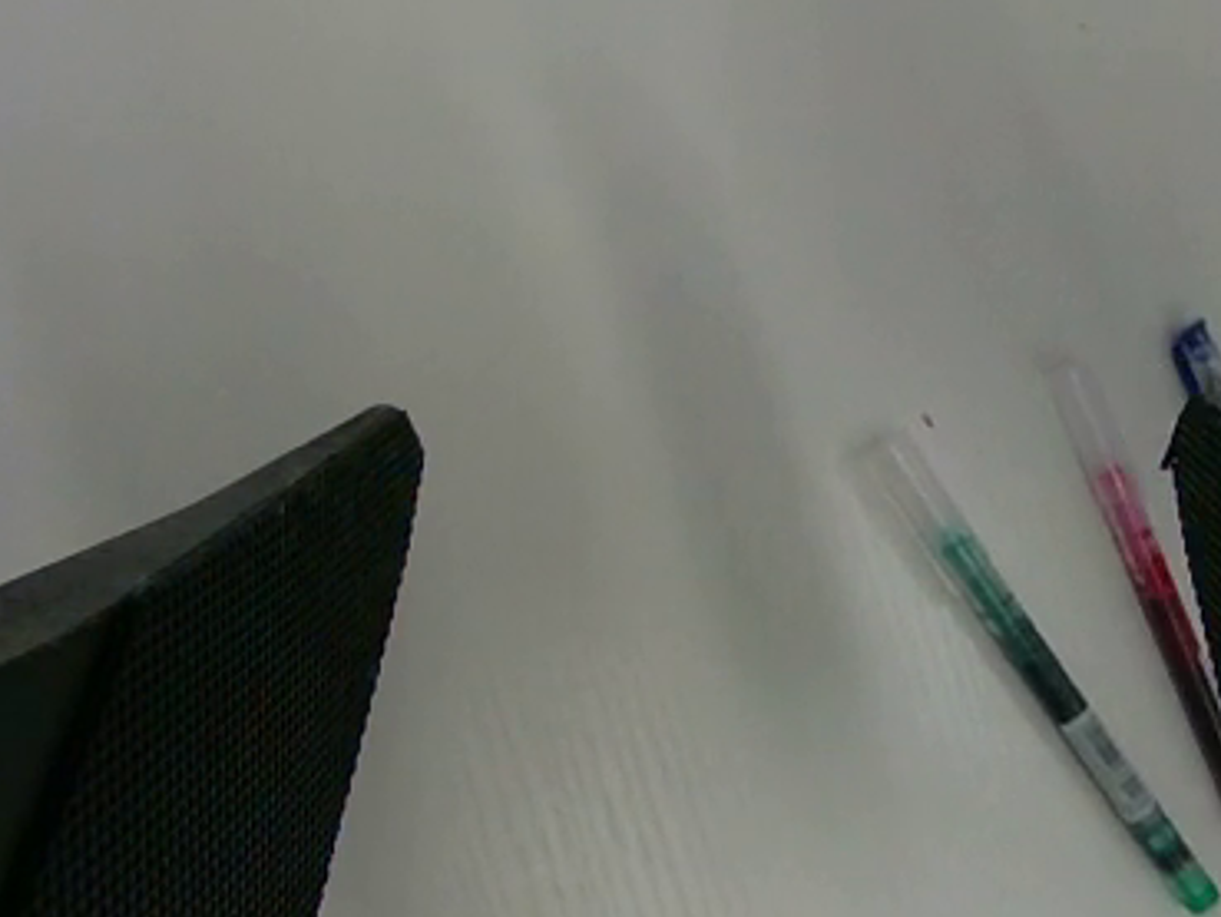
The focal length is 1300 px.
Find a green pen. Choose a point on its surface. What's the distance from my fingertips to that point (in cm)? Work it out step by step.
Where the fingertips would meet: at (785, 429), depth: about 14.9 cm
Green pen: at (895, 475), depth: about 32.7 cm
Forward = object depth - fingertip depth = 32.7 - 14.9 = 17.8 cm
Right of the fingertips: about 2.6 cm
Down from the fingertips: about 3.4 cm
Straight-line distance = sqrt(forward^2 + right^2 + down^2) = sqrt(17.8^2 + 2.6^2 + 3.4^2) = 18.3 cm
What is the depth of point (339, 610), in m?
0.125
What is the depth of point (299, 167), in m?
0.288
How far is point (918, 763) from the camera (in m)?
0.305
